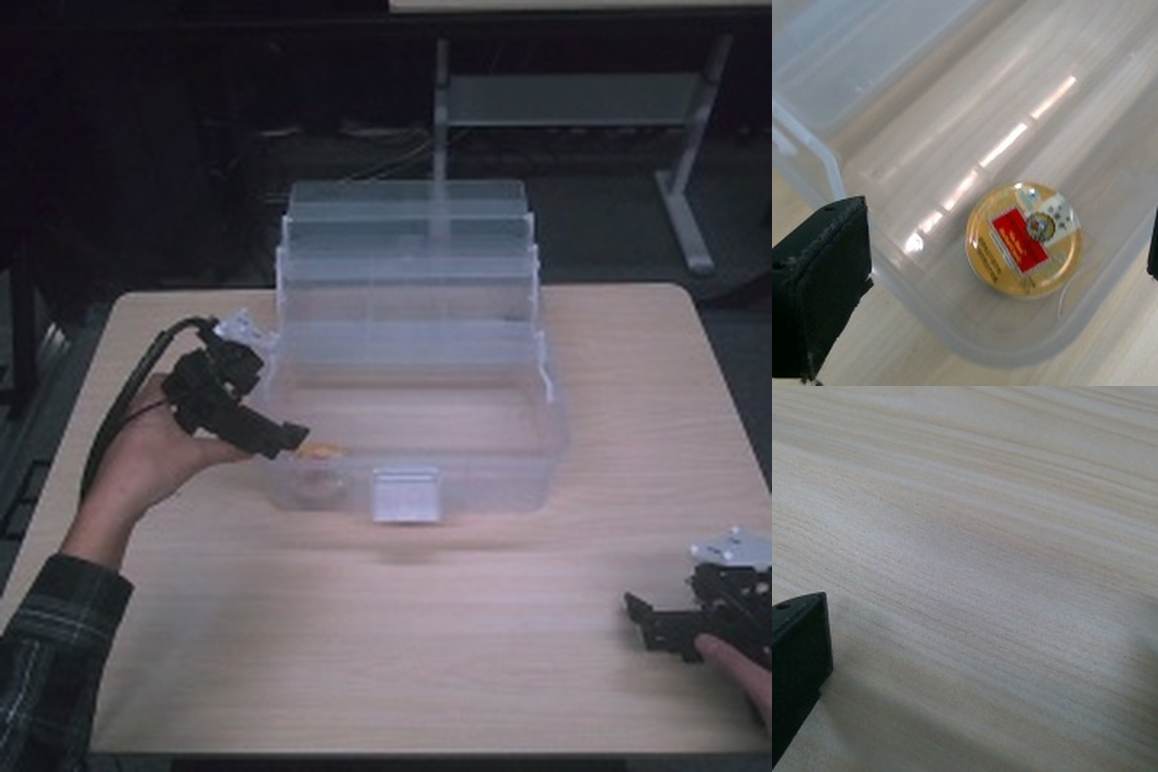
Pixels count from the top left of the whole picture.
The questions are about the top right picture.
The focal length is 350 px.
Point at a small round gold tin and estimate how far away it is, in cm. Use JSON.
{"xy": [1022, 238], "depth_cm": 20.9}
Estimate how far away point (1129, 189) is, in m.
0.243
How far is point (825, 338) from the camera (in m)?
0.072
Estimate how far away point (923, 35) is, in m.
0.299
